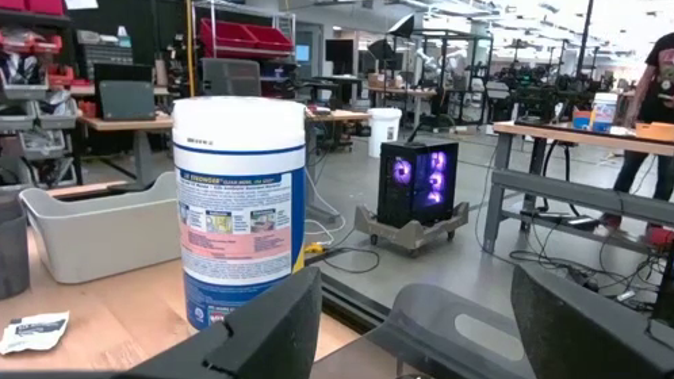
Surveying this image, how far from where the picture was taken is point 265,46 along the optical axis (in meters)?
3.579

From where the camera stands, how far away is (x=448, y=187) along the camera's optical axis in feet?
9.958

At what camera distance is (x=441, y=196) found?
2.989 metres

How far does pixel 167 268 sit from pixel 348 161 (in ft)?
14.793

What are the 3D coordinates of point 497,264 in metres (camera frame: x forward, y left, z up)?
(2.641, -0.998, -0.467)

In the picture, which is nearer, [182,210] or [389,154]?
[182,210]

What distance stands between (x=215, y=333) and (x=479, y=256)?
289.6 centimetres

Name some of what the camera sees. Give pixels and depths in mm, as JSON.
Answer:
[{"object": "white round plastic tub", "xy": [238, 210], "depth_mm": 361}]

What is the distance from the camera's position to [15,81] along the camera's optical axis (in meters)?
2.306

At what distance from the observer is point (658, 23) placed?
4.057m

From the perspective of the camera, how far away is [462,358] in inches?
13.34

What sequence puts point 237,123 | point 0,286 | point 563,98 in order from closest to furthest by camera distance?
point 237,123 → point 0,286 → point 563,98

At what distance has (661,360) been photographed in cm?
5.6

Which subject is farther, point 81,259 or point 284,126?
point 81,259

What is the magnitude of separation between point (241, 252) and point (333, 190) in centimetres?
354.9

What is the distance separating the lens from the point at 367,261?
8.812 ft

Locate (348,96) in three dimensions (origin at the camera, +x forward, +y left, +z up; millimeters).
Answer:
(5101, -142, 1062)

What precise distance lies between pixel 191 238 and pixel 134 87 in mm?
2492
